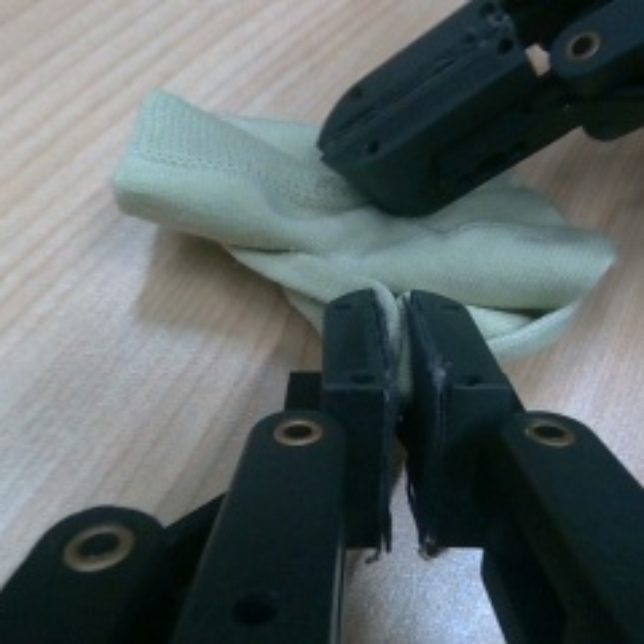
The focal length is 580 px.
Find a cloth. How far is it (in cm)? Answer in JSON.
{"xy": [224, 178], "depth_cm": 9.2}
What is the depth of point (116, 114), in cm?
13.8
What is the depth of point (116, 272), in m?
0.118
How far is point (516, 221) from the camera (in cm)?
11.4
